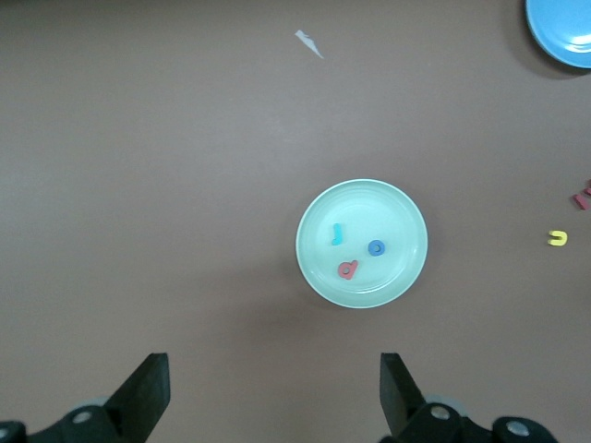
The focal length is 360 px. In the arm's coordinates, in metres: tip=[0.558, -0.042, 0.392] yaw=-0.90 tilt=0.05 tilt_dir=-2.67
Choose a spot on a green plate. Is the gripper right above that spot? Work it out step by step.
Green plate: at (362, 231)
Where the gripper would land: (294, 229)
Offset right in the picture ≈ 0.106 m
Offset up in the picture ≈ -0.003 m
Picture right, in the arm's axes = (cos(yaw), sin(yaw)) = (cos(-0.90), sin(-0.90)) = (0.622, -0.783)
Picture up, in the arm's axes = (-sin(yaw), cos(yaw)) = (0.783, 0.622)
Move = offset right × picture right + offset up × picture up = 0.106 × (0.622, -0.783) + (-0.003) × (0.783, 0.622) = (0.064, -0.085) m
Target = tip + move = (0.558, -0.042) + (0.064, -0.085) = (0.622, -0.127) m
Length of the move = √(0.064² + (-0.085)²) = 0.106 m
Lined up (within 0.02 m)? 0.106 ≥ 0.02, so no
